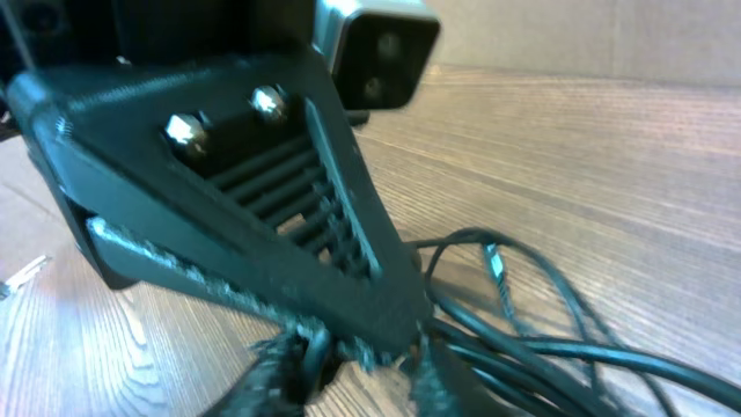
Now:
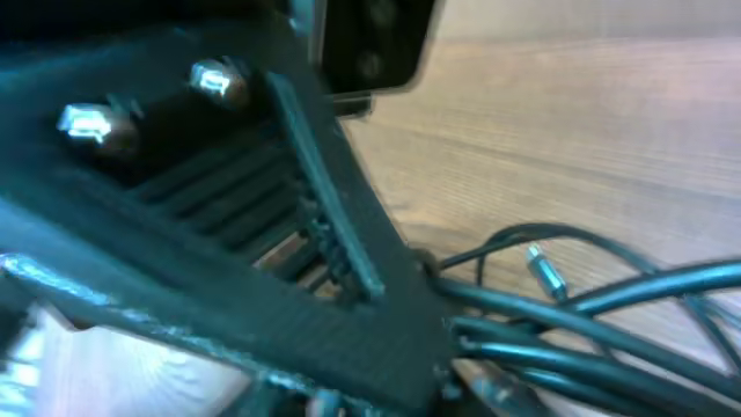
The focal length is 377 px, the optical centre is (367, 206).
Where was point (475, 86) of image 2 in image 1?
[483, 113]
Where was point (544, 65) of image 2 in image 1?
[555, 99]
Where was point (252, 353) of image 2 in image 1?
on the gripper
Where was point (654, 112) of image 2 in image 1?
[668, 159]
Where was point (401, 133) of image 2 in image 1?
[404, 153]
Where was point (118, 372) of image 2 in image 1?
[75, 385]
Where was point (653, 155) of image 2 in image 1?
[668, 203]
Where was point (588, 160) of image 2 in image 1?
[601, 201]
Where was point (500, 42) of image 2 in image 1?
[509, 71]
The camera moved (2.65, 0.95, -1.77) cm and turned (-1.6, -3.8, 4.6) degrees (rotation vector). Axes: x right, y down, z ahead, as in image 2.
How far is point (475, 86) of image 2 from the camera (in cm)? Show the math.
Match in image 1: (483, 113)
Lens distortion: small
Corrected for the turn = (483, 113) rotated by (1.6, 3.8, -4.6) degrees = (503, 89)
Disparity in x = 503 - 475 = 28 px
Pixels from centre = 503 - 367 = 136 px
Depth = (focal length * move right - pixels from centre * move ahead) / disparity = (377 * 2.65 - 136 * (-1.77)) / 28 = (999.05 - (-240.72)) / 28 = 1239.77 / 28 = 44.3 cm
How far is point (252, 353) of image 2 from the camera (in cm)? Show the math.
Match in image 1: it moves with the camera, so can't triangulate
Estimated depth ~ 5.3 cm
